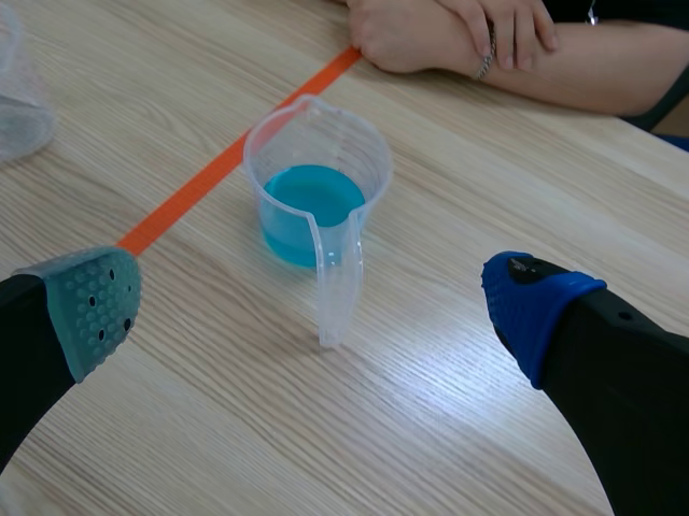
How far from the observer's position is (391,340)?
0.301 m

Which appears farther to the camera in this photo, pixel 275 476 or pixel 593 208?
pixel 593 208

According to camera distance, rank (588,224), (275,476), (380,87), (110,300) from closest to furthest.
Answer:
(110,300) < (275,476) < (588,224) < (380,87)

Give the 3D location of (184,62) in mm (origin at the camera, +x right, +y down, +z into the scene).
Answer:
(-165, -192, 415)

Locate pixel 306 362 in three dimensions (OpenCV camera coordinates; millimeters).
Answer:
(-30, 72, 284)

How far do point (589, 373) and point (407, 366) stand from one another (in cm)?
22.2

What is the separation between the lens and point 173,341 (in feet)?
0.913

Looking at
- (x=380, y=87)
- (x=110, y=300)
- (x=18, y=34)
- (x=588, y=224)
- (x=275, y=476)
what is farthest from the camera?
(x=380, y=87)

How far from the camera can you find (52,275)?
0.266ft

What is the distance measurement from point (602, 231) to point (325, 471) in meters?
0.315

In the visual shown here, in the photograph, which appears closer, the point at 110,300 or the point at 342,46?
the point at 110,300

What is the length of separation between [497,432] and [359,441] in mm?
94

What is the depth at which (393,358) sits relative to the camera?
0.295m

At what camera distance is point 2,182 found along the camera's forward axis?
319 mm

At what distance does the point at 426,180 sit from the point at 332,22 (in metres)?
0.243

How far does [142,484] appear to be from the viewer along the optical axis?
0.774 ft

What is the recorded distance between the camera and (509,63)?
16.47 inches

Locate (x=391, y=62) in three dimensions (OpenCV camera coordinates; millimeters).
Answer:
(40, -194, 423)

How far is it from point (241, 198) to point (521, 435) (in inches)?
10.67

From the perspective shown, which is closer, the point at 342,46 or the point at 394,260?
the point at 394,260

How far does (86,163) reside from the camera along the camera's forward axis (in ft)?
1.112

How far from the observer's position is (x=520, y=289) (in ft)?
0.315

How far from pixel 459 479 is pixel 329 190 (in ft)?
0.720
